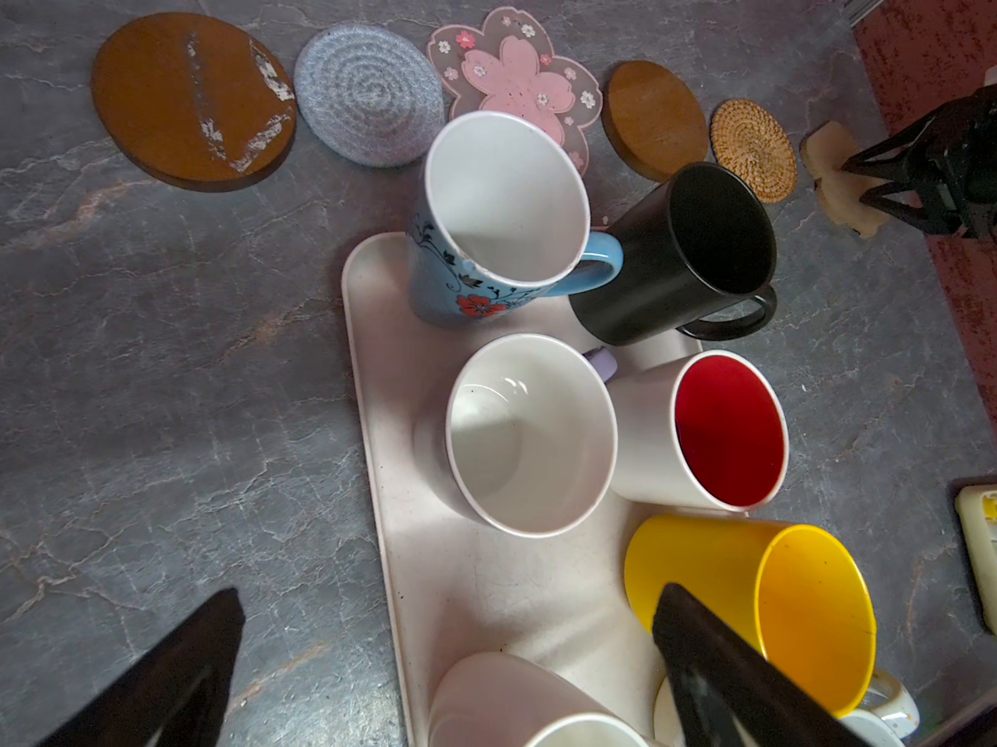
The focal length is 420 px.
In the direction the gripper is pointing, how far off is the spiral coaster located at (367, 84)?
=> About 288 mm, forward only.
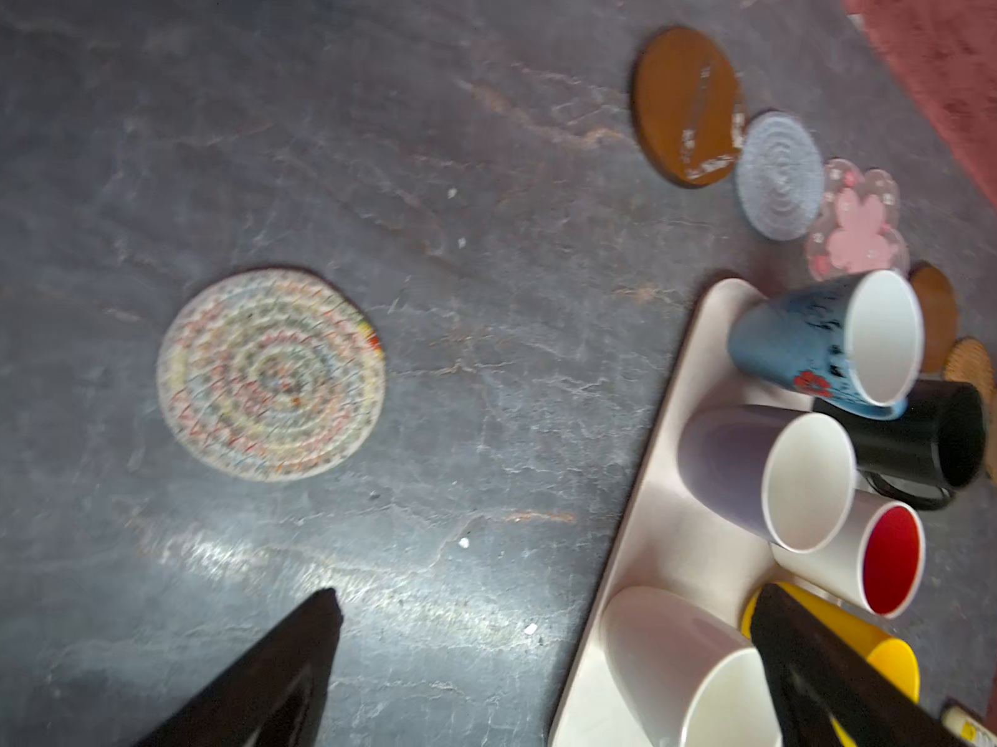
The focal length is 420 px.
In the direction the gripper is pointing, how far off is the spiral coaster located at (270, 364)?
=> About 141 mm, forward only.
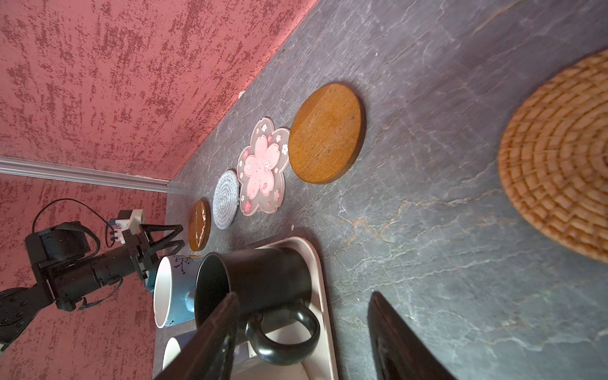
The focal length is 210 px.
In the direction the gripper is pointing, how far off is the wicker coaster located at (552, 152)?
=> About 57 mm, forward only.
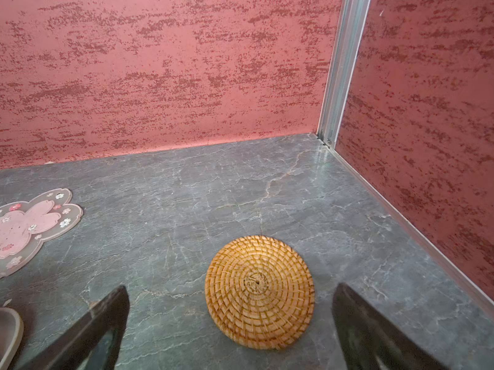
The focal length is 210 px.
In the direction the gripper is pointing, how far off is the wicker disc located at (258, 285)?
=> About 79 mm, forward only.
